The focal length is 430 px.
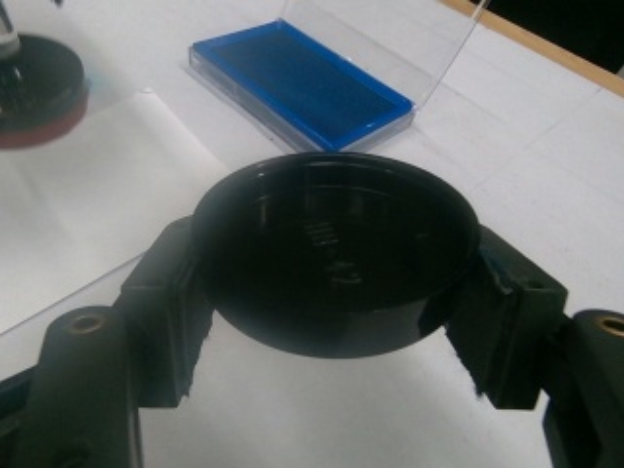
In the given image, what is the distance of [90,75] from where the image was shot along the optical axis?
268 mm

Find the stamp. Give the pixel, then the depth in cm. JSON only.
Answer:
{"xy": [0, 82], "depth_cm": 13.1}

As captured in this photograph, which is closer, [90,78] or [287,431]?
[287,431]

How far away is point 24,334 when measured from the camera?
0.157m

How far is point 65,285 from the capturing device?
0.567ft

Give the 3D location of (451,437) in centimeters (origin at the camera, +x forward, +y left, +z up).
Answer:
(16.4, -5.3, -7.8)

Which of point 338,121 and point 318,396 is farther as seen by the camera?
point 338,121

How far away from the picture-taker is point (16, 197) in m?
0.197

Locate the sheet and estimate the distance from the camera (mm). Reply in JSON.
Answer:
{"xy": [41, 217], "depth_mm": 192}

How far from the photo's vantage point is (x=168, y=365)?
0.062 m

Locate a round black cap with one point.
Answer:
(334, 246)

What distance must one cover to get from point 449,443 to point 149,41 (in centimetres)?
31.4

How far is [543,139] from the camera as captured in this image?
0.315m

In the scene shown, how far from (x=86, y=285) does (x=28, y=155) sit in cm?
9.3

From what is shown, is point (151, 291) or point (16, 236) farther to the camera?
point (16, 236)

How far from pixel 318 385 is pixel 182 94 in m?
0.203

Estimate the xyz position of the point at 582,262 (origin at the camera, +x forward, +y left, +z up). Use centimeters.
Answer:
(24.0, -14.8, -1.6)

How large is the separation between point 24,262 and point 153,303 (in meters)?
0.155

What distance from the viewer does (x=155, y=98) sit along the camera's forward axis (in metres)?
0.264

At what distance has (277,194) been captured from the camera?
0.127 metres
